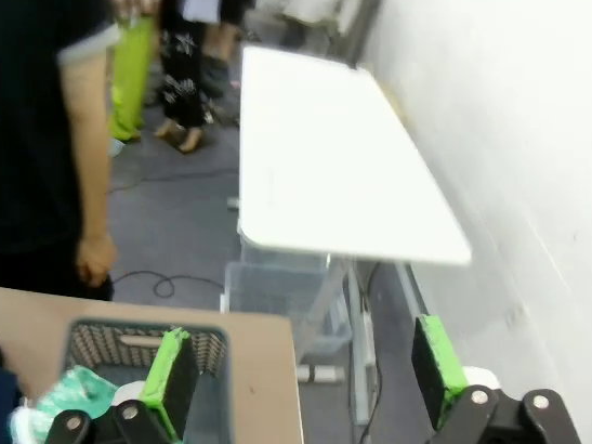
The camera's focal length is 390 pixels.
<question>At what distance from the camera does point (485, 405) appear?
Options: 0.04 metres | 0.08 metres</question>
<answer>0.08 metres</answer>
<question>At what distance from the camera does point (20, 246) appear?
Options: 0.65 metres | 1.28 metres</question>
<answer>0.65 metres</answer>
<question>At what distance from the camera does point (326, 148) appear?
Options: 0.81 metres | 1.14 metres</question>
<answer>1.14 metres</answer>
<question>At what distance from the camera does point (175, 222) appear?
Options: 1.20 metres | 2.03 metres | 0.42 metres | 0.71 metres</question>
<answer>2.03 metres</answer>
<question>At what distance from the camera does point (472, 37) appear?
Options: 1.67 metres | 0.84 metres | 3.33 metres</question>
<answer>1.67 metres</answer>
